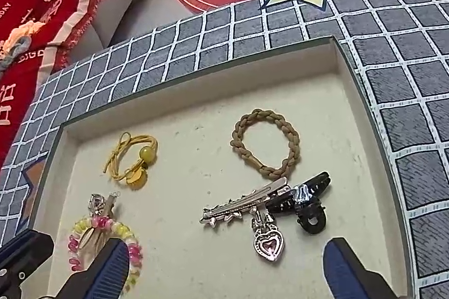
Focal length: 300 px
grip width for the heart pendant seen at (270, 242): 0.8 in.
Euclidean the heart pendant seen at (270, 242)–the tray seen at (204, 297): 2.2 in.
